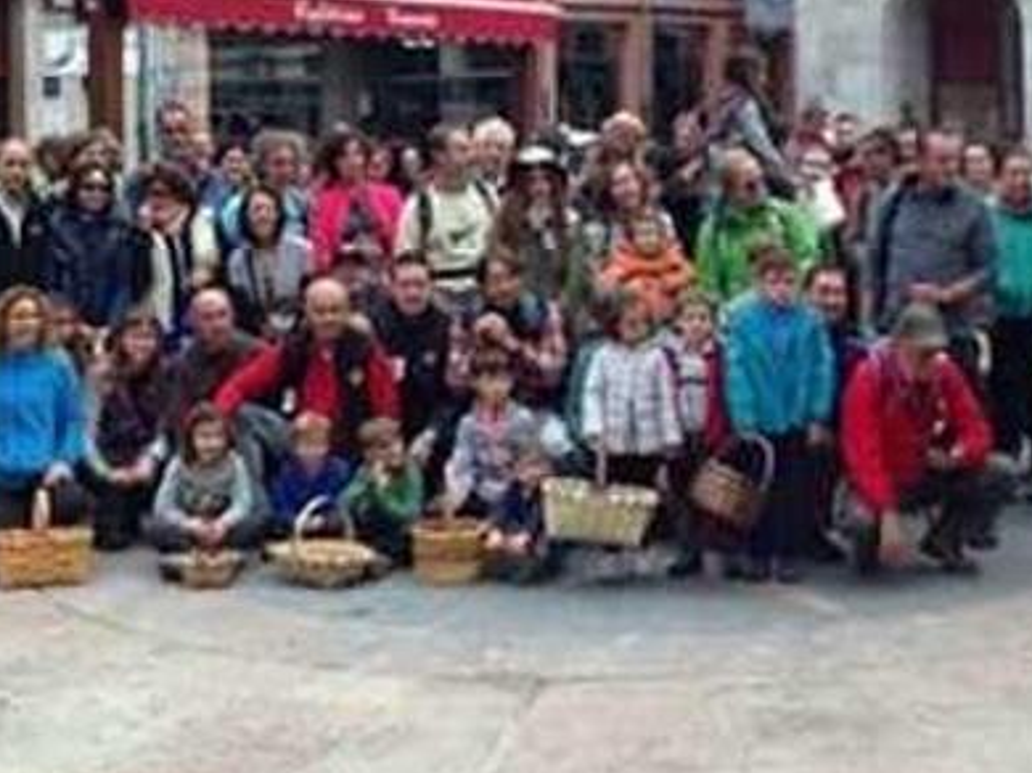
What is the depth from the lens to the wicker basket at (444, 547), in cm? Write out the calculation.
Opposite edges: (411, 550), (485, 550)
Actual size across the line of sight: about 30.5 cm
Size in the image = 485 - 411 = 74 px
Focal length: about 2530 px
Depth = focal length * actual size / size in the image = 2530 * 30.5 / 74 = 1042.8 cm
